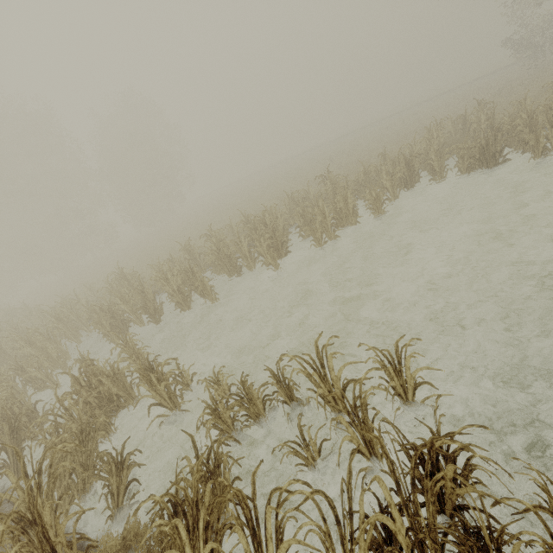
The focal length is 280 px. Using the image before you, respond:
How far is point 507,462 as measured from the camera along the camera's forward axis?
11.1 ft

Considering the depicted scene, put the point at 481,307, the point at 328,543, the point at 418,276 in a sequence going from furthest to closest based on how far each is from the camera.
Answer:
the point at 418,276 → the point at 481,307 → the point at 328,543

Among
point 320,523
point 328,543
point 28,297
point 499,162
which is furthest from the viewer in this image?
point 28,297

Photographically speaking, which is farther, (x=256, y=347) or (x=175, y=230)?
(x=175, y=230)

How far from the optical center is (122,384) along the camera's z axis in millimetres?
6473

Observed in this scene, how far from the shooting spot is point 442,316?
19.0ft

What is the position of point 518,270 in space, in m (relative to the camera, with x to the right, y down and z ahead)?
(5.27, -0.12, 6.01)

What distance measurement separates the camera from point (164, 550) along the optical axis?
312cm

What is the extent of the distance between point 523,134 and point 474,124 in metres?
2.33

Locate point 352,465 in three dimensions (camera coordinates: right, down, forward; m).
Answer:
(1.12, 2.77, 4.06)

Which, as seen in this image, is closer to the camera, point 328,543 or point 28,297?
point 328,543

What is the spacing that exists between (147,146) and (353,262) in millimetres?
33270

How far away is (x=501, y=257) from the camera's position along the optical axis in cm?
661

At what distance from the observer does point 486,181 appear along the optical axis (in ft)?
33.9

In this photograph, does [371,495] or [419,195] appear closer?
[371,495]

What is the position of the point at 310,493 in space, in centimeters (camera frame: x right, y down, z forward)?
(29, 186, 237)

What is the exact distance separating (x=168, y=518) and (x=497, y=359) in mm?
5185

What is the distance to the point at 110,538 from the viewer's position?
3609 millimetres

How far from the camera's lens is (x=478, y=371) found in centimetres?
449

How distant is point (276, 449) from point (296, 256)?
25.0ft

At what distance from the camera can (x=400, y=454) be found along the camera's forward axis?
3930mm
